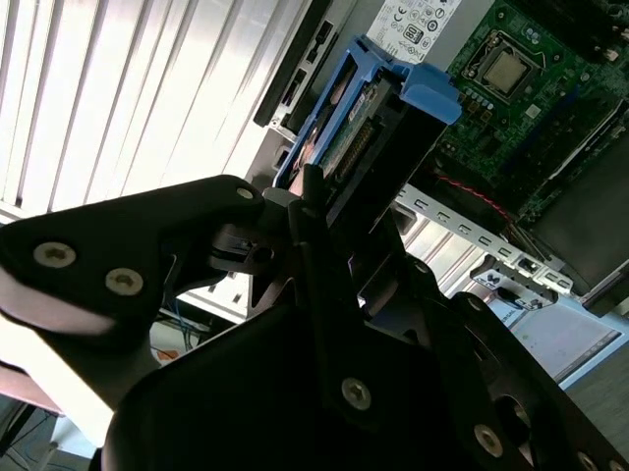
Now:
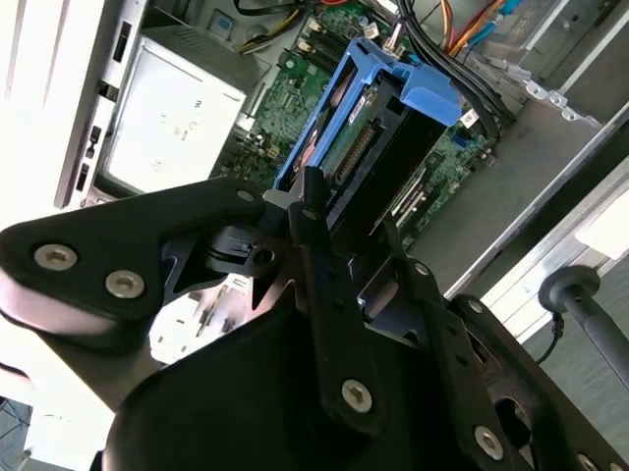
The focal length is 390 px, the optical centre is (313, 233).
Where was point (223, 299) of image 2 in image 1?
hidden
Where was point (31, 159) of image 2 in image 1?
[154, 102]
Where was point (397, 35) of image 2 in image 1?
out of view
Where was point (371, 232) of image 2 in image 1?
moved
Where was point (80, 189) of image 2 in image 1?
[286, 103]
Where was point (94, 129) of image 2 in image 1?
[325, 24]
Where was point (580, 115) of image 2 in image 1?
out of view
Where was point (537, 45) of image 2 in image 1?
out of view
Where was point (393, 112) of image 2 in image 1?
moved
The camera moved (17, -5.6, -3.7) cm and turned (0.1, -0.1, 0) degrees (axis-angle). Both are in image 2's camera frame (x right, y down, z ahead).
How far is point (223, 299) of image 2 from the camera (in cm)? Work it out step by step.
Same point in image 1: hidden, so can't triangulate
Depth by eye ≈ 57.0 cm
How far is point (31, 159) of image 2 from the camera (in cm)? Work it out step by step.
Same point in image 1: (154, 102)
Lens distortion: small
With the camera's turn undone = (154, 102) rotated by (-0.1, 0.1, 0) degrees = (155, 103)
Disparity in x = 155 - 31 = 124 px
Pixels from centre = 155 - 313 = -158 px
Depth = (focal length · move right - pixels from centre · move ahead) / disparity = (390 · 17 - (-158) · (-3.7)) / 124 = (6630 - 584.6) / 124 = 6045.4 / 124 = 48.8 cm
